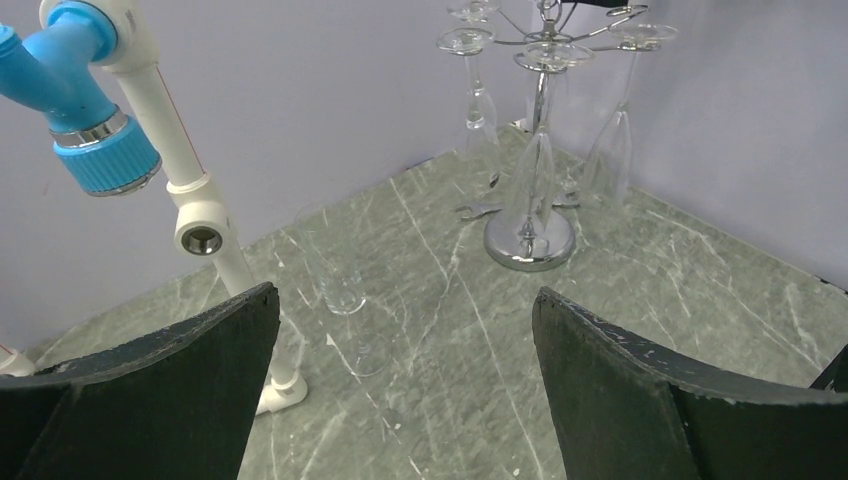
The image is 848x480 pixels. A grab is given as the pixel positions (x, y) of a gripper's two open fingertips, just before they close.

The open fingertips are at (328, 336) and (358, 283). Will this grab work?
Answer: No

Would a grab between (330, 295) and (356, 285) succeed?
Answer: No

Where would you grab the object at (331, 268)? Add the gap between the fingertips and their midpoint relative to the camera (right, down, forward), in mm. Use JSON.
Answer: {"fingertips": [[309, 285], [364, 265]], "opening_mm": 73, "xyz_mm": [-109, 42, 554]}

